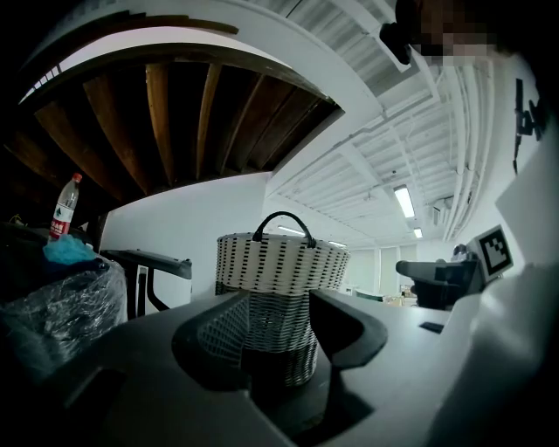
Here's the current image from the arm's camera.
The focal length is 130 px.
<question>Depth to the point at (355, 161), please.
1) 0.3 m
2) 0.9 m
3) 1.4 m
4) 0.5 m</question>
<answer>3)</answer>
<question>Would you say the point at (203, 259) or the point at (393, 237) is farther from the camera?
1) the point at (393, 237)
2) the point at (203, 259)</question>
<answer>1)</answer>
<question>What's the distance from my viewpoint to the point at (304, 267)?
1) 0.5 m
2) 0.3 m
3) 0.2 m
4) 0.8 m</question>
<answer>2)</answer>
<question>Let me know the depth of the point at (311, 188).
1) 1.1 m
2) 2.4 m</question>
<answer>2)</answer>
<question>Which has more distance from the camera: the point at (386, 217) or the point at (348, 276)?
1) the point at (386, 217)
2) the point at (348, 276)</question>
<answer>2)</answer>
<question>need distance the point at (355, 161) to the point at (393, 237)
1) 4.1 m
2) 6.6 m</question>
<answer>1)</answer>
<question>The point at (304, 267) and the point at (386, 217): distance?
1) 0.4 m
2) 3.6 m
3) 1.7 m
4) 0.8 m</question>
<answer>2)</answer>
